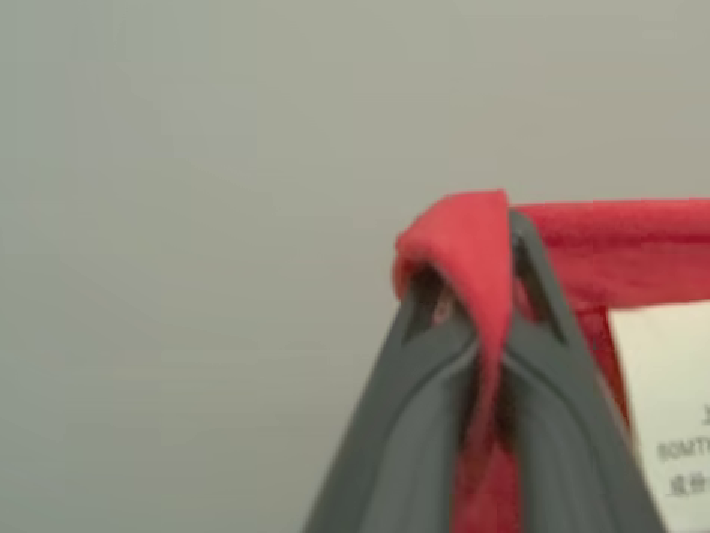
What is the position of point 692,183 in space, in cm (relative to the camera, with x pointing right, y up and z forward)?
(19.1, 4.6, 39.2)

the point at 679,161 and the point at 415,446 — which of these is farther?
the point at 679,161

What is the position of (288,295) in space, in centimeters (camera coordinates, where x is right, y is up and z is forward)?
(-3.3, -1.4, 39.4)

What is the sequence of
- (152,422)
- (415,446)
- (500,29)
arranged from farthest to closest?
(152,422) → (500,29) → (415,446)

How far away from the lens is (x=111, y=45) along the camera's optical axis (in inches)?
13.60

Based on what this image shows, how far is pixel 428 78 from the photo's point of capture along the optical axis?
1.187 ft

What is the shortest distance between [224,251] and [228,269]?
1.0 centimetres

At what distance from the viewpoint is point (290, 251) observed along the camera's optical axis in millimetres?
386

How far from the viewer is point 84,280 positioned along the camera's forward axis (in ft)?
1.259

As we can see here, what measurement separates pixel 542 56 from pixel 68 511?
353 millimetres

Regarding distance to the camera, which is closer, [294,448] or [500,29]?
[500,29]

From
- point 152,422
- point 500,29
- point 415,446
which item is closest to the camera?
point 415,446

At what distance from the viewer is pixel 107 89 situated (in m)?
0.352

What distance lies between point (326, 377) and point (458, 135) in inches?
5.91

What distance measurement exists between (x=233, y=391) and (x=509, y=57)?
23.0 centimetres

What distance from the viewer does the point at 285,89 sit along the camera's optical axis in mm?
359

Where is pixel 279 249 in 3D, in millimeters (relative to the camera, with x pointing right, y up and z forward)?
(-37, 9, 385)

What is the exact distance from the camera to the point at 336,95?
361 millimetres

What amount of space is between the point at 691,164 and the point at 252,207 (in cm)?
24.1

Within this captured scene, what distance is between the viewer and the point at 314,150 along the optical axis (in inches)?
14.55

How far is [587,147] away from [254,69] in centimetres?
17.8

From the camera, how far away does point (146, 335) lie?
396mm
